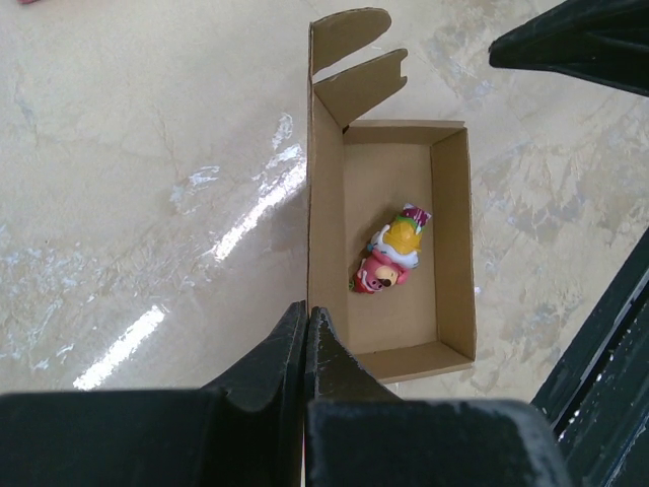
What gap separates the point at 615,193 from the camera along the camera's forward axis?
0.40 m

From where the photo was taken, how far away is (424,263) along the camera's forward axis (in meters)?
0.33

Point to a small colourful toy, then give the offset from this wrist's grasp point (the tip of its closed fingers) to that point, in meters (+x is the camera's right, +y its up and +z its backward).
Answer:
(390, 259), offset (0.052, 0.015, -0.142)

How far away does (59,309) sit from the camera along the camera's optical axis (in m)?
0.28

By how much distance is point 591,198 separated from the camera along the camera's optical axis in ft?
1.29

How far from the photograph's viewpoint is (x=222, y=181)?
314 mm

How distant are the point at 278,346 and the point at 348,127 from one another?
202 mm

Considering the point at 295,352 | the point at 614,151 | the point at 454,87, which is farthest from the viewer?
the point at 614,151

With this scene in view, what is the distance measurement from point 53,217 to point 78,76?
10.9cm

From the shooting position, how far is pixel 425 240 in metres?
0.33

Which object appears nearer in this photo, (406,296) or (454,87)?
(406,296)

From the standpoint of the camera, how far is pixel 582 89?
40.4 cm

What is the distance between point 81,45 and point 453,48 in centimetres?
31.9

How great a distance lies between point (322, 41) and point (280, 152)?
0.19 metres

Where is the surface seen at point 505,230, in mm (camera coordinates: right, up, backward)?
(163, 15, -368)

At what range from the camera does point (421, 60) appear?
364mm

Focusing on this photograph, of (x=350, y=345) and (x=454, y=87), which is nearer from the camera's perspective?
(x=350, y=345)

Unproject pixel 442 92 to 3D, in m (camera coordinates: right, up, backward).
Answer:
(0.104, 0.143, -0.366)
